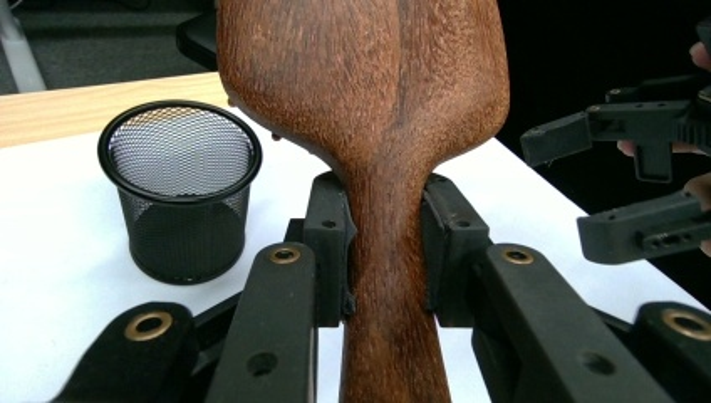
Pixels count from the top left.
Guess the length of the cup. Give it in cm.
12.5 centimetres
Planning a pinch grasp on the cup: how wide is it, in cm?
8.5 centimetres
